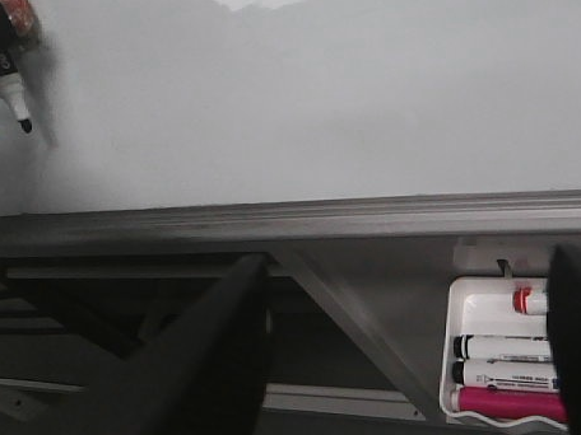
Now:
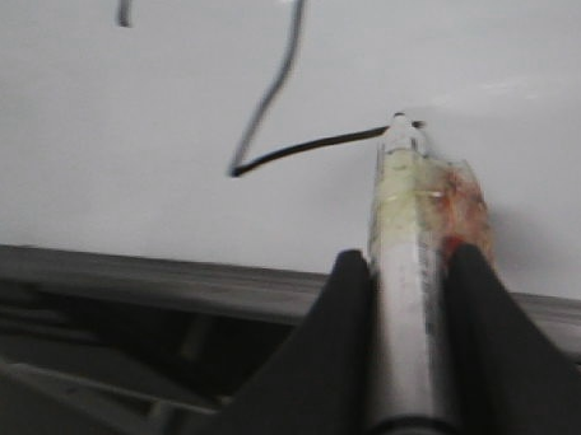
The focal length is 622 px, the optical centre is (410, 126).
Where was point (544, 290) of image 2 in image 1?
[458, 190]
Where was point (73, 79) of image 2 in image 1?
[68, 64]
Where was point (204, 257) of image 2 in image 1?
[190, 202]
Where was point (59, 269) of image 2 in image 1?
[59, 230]
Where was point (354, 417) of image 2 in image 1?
on the gripper
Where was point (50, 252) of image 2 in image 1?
[49, 218]
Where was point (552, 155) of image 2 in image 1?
[455, 87]
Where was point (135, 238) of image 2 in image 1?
[129, 194]
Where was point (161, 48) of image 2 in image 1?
[146, 32]
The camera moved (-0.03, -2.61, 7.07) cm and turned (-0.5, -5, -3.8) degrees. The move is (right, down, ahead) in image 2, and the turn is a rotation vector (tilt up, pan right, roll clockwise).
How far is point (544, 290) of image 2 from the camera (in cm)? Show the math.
Same point in image 1: (458, 190)
Lens distortion: small
With the camera's turn undone = (458, 190) rotated by (0.5, 5, 3.8) degrees = (509, 190)
Disparity in y = 190 − 290 = -100 px
Pixels from centre = 190 − 126 = 64 px
Depth = (focal length × move down − pixels from centre × move ahead) / disparity = (622 × (-2.61) − 64 × 7.07) / (-100) = (-1623.42 − 452.48) / (-100) = -2075.9 / (-100) = 20.8 cm
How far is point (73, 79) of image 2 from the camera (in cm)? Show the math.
Same point in image 1: (68, 64)
Lens distortion: small
With the camera's turn undone = (68, 64) rotated by (0.5, 5, 3.8) degrees = (140, 41)
Disparity in x = 140 − 73 = 67 px
Pixels from centre = 140 − 410 = -270 px
Depth = (focal length × move right − pixels from centre × move ahead) / disparity = (622 × (-0.03) − (-270) × 7.07) / 67 = (-18.66 − (-1908.9)) / 67 = 1890.24 / 67 = 28.2 cm
